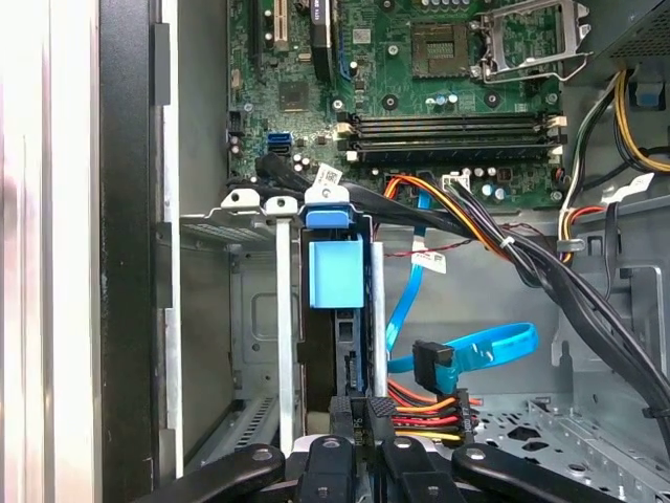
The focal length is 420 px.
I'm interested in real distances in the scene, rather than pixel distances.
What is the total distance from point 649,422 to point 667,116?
0.227 m

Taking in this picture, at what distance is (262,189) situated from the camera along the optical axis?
255mm

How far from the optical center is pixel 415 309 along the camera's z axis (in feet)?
1.049

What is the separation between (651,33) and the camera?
9.70 inches

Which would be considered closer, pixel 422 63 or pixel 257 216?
pixel 257 216

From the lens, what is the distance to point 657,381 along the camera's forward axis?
0.185m

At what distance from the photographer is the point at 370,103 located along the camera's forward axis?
0.306 metres

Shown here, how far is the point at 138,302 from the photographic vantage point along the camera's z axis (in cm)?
14.7

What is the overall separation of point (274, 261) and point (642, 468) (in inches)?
9.96

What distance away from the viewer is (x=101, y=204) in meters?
0.148

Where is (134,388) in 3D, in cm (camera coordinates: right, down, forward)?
(-7.0, 4.7, 14.6)

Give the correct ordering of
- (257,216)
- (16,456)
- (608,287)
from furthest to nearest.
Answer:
(16,456) → (608,287) → (257,216)

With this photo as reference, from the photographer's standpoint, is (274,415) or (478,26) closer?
(274,415)

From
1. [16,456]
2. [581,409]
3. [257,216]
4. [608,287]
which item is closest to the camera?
[257,216]

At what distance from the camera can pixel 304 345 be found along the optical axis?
6.55 inches

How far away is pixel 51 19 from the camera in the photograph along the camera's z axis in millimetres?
337

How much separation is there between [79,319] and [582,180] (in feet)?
1.298

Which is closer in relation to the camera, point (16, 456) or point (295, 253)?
point (295, 253)

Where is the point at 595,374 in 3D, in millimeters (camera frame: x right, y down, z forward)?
(175, 79, 274)

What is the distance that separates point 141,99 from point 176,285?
0.069 meters

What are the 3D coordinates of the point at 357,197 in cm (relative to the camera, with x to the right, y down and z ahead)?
(1.4, -3.3, 23.6)

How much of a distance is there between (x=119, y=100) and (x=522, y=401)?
32.0 cm

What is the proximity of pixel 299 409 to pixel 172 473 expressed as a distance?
5.2 centimetres
